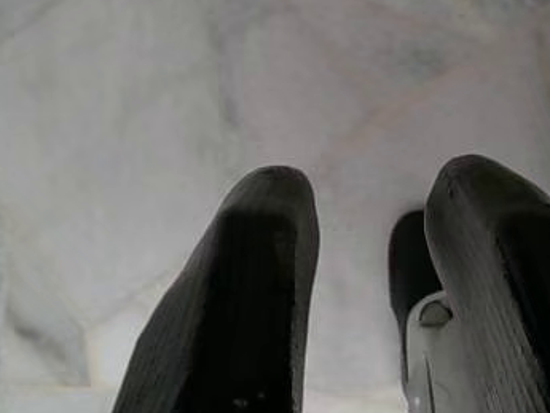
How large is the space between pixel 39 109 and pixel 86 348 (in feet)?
0.868

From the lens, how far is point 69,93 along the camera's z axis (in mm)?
726

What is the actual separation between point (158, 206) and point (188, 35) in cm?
18.7

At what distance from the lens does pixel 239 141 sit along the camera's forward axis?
0.694 meters

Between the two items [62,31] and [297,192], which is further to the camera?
[62,31]

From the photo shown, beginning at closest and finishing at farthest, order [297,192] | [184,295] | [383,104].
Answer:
[184,295]
[297,192]
[383,104]

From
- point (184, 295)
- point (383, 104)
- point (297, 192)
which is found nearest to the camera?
point (184, 295)

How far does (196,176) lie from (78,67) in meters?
0.181

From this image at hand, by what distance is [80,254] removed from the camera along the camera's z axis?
72.6 centimetres

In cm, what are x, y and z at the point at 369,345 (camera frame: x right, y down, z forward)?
(9.7, 14.0, 67.7)

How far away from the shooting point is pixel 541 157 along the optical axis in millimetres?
644

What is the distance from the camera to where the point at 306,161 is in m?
0.683

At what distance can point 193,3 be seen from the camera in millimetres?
700

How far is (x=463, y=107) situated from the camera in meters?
0.656

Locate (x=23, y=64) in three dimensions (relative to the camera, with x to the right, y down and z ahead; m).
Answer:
(-0.280, -0.159, 0.735)

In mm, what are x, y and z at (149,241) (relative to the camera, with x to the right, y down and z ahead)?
(-133, 36, 713)

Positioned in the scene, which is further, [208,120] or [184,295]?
[208,120]

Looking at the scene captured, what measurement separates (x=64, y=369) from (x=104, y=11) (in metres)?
0.389

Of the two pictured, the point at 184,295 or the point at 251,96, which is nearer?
the point at 184,295

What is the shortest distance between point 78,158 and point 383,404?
413 millimetres

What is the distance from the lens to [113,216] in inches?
28.31

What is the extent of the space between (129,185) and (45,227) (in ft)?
0.343

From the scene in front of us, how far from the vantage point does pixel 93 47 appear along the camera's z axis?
28.36 inches
